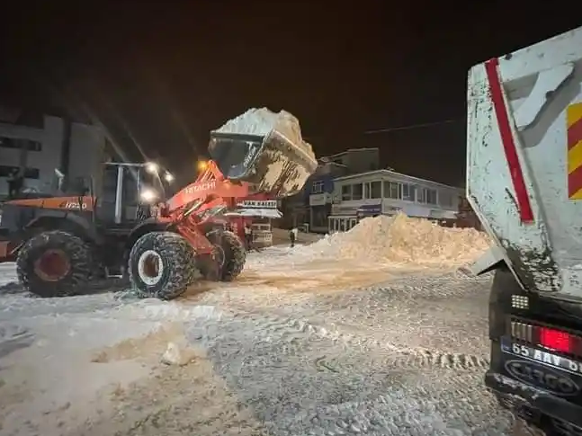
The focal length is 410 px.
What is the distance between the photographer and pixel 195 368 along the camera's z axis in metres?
3.97

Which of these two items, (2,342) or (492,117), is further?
(2,342)

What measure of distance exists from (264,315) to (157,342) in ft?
5.92

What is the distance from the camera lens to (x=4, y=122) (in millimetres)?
28859

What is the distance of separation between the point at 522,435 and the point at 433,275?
8250 mm

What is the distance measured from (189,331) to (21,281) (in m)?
4.30

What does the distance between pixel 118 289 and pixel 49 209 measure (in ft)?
7.28

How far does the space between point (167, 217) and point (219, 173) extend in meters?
1.55

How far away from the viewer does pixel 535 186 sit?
7.55 feet

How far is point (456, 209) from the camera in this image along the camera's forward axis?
1566 inches

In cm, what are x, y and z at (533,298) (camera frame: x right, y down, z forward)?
(144, 48, 245)

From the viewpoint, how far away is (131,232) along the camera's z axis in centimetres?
793

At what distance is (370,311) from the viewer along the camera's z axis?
6.48 m

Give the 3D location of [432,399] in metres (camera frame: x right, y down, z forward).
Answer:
(1.13, 1.46, 3.33)

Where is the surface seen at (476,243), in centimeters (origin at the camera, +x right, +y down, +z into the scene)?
(779, 106, 1731)

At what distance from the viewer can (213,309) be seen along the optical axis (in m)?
6.28

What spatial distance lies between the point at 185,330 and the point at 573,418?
4172 mm

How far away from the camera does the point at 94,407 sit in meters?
3.08

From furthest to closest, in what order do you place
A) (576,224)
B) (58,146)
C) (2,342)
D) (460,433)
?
(58,146), (2,342), (460,433), (576,224)

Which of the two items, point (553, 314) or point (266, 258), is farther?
point (266, 258)

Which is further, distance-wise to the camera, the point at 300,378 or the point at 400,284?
the point at 400,284

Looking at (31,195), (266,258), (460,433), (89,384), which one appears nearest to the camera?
(460,433)

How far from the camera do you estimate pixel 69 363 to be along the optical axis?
3.98 metres
